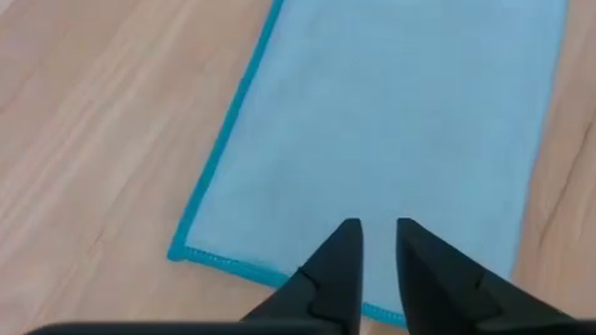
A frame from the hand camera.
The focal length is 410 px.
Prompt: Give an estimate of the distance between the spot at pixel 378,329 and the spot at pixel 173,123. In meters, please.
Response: My estimate is 0.147 meters.

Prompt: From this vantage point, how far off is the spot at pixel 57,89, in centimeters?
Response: About 21.0 centimeters from the camera.

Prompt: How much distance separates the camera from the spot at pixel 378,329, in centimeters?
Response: Looks like 20.6 centimeters.

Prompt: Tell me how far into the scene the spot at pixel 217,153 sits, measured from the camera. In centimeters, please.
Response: Around 21.2 centimeters.

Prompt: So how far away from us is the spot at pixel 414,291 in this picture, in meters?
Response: Estimated at 0.084 meters.

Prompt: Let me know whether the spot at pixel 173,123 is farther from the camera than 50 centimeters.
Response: No

